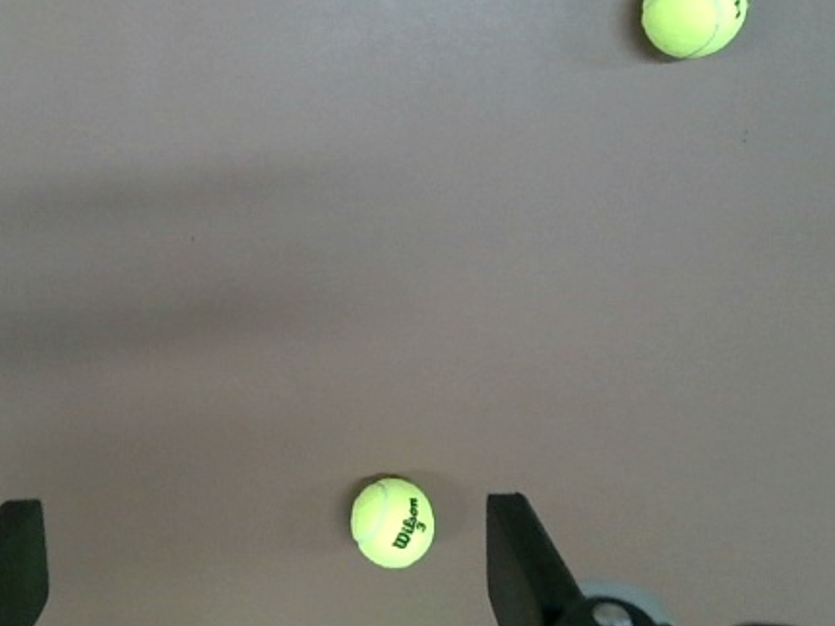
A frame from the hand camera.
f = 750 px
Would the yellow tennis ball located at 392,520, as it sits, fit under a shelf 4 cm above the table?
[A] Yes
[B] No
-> B
